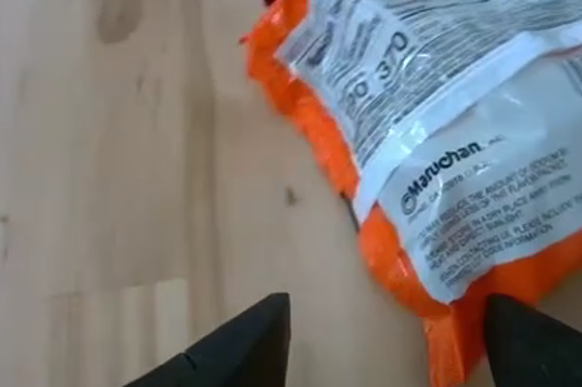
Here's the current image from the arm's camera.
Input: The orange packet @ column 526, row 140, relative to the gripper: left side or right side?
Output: Right, no doubt.
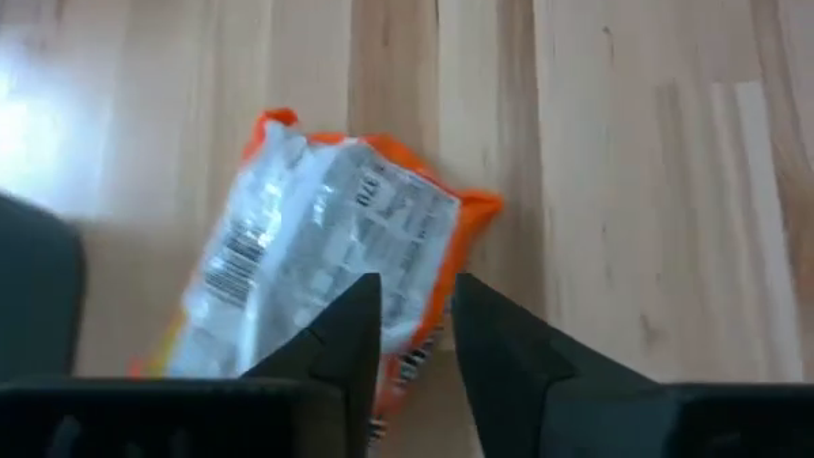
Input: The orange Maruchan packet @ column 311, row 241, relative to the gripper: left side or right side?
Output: Left, no doubt.
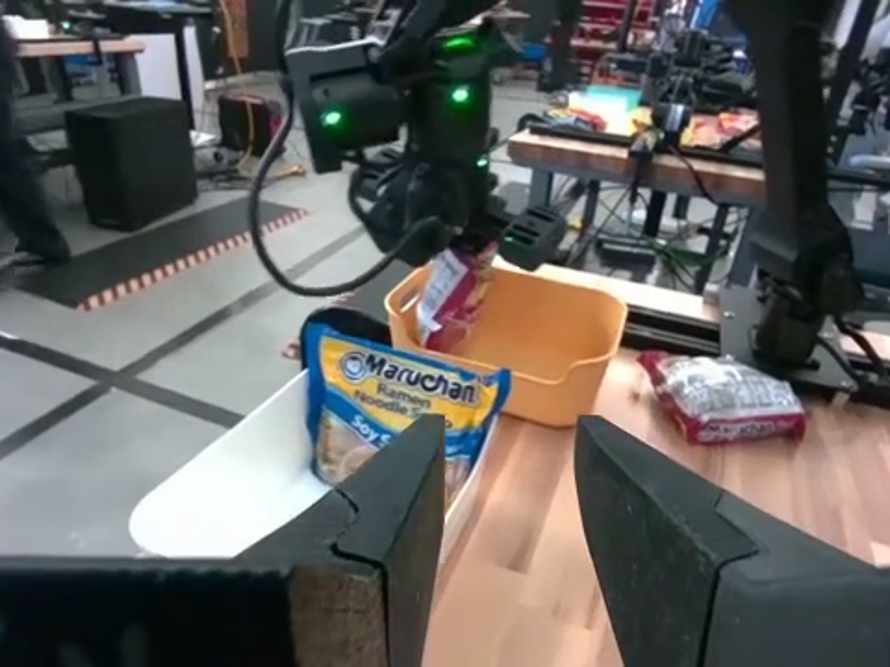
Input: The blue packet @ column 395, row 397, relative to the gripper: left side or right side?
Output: Left, no doubt.
